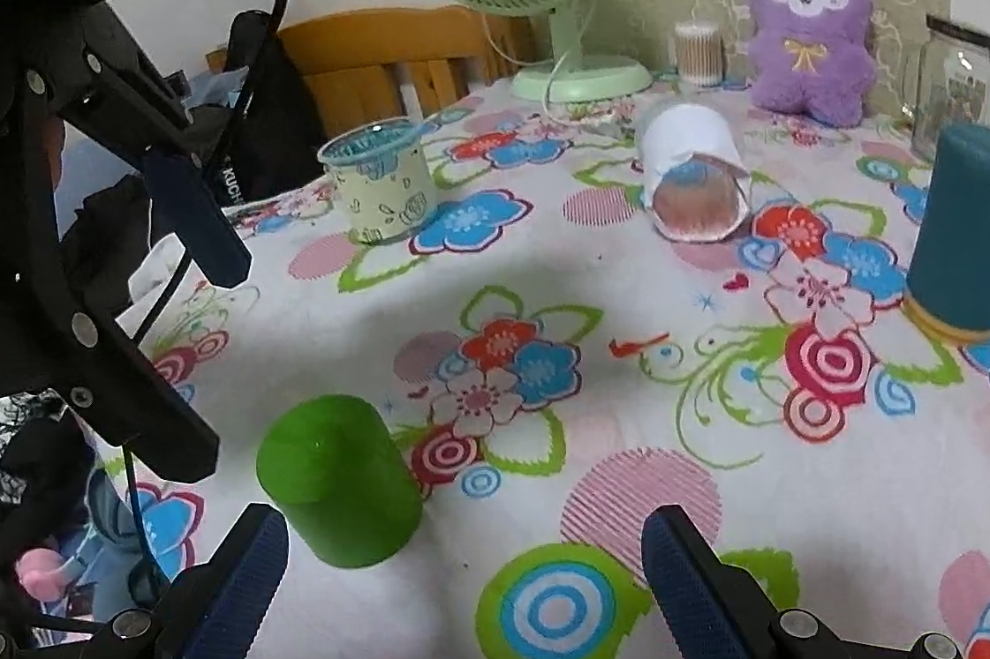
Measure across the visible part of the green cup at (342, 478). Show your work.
Physical span ≈ 6.6 cm
Edges: (290, 410), (398, 551)
Span in pixels = √((398 - 290)² + (551 - 410)²) = 178 px
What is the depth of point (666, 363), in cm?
23.7
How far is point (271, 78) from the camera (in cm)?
89.7
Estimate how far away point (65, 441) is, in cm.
65.7
